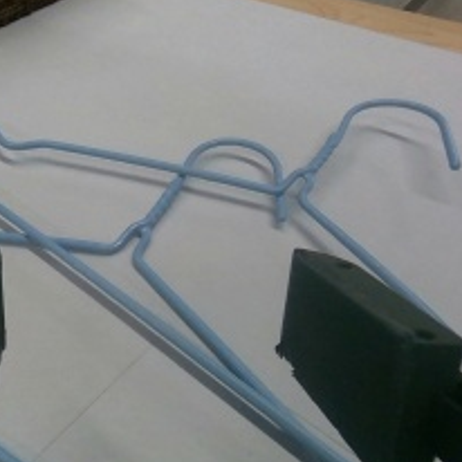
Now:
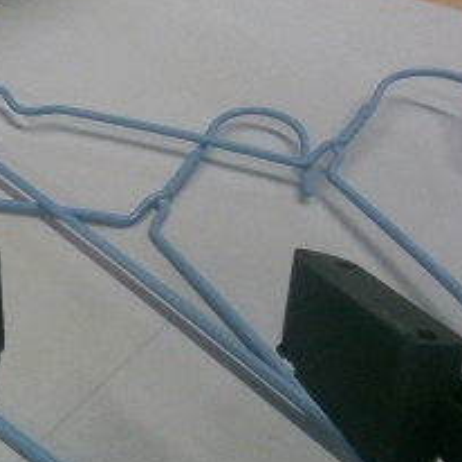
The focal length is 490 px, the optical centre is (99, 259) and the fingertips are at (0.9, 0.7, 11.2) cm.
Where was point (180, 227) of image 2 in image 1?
[162, 254]
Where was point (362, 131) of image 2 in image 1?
[330, 159]
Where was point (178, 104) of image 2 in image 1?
[158, 136]
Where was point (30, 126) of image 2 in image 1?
[17, 160]
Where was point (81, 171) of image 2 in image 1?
[67, 202]
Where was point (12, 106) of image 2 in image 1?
[0, 142]
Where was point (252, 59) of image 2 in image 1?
[227, 92]
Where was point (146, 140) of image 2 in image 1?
[128, 171]
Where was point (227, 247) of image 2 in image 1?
[206, 272]
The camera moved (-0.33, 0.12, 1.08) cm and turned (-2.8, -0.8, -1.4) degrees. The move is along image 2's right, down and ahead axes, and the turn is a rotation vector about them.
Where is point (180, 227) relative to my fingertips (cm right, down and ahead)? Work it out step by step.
Same point in image 1: (162, 254)
Lens distortion: small, but the shift is too small to rely on once the turn is undone
Estimated depth ≈ 21.5 cm
Right of the camera = (x - centre x) · depth / focal length = (180 - 99) · 21.5 / 490 = 3.6 cm
Down from the camera = (y - centre y) · depth / focal length = (227 - 259) · 21.5 / 490 = -1.4 cm
Offset = (right, down, depth) - fingertips = (3.6, -1.4, 21.5) - (0.9, 0.7, 11.2) = (2.7, -2.1, 10.3) cm
Between the fingers? no
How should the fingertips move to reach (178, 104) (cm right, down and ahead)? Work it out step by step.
Same point in image 1: (158, 136)
Lens distortion: small
Without the rotation = (158, 136) rotated by (2.8, 0.8, 1.4) degrees = (169, 112)
Shift in x = 169 - 178 = -9 px, too small to triangulate
Estimated depth ≈ 27.2 cm
Right of the camera = (x - centre x) · depth / focal length = (178 - 99) · 27.2 / 490 = 4.4 cm
Down from the camera = (y - centre y) · depth / focal length = (104 - 259) · 27.2 / 490 = -8.6 cm
Offset = (right, down, depth) - fingertips = (4.4, -8.6, 27.2) - (0.9, 0.7, 11.2) = (3.5, -9.3, 16.0) cm
Between the fingers? no
